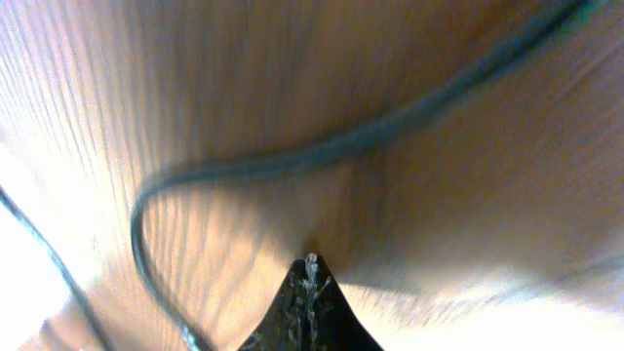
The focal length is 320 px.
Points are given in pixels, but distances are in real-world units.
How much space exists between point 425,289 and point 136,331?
0.735 ft

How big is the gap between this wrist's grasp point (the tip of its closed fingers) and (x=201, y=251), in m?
0.040

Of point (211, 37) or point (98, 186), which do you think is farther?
point (98, 186)

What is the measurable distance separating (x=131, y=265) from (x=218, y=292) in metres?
0.054

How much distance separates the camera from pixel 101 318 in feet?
0.803

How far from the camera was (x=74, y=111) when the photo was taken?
9.3cm

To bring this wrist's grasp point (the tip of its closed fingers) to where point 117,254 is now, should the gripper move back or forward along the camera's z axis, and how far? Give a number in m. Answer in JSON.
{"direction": "forward", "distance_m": 0.052}

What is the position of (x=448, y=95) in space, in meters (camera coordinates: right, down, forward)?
(0.022, -0.012, 0.049)

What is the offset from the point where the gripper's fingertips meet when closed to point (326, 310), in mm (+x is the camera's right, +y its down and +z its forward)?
(4, -5, -26)

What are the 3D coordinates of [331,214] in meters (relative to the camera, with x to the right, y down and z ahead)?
(0.005, 0.009, 0.074)

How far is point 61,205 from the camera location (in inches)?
5.51

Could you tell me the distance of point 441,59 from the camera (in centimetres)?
4.6

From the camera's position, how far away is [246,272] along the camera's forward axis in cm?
10.4

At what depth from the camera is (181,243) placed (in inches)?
4.38

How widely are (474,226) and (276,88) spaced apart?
46 millimetres

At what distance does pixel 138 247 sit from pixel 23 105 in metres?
0.064

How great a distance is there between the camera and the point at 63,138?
0.104m

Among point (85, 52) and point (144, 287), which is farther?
point (144, 287)

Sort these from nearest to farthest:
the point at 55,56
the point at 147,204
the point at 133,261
the point at 55,56 < the point at 147,204 < the point at 133,261

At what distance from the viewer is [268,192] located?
0.255ft

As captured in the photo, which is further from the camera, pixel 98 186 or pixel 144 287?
pixel 144 287

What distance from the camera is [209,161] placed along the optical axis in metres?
0.079

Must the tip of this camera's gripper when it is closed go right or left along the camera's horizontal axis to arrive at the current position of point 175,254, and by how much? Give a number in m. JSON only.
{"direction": "left", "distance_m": 0.051}

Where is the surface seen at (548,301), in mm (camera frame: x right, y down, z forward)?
(48, 25, 62)

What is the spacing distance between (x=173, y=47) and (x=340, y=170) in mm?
43

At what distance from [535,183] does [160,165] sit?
0.088m

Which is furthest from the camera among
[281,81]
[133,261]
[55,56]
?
[133,261]
